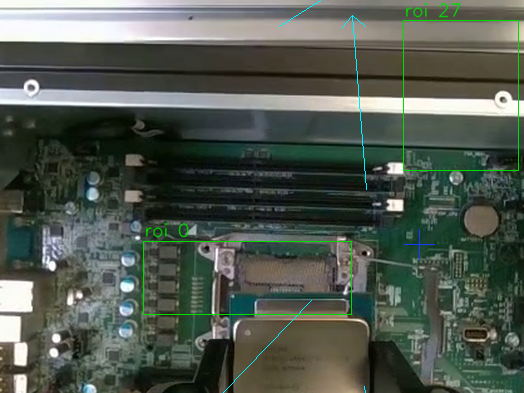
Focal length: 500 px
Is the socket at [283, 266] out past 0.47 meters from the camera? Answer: nope
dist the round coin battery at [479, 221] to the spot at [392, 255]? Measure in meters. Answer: 0.054 meters
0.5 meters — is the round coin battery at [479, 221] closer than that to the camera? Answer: yep
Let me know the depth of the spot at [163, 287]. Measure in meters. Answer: 0.288 meters
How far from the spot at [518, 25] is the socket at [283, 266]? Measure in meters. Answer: 0.216 meters
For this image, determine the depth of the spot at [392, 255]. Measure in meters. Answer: 0.292 meters
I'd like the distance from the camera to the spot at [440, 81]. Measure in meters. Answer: 0.142 meters
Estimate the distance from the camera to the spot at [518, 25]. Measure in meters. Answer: 0.316 meters
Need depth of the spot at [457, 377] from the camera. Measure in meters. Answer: 0.288 meters
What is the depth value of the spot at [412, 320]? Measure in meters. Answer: 0.290 meters
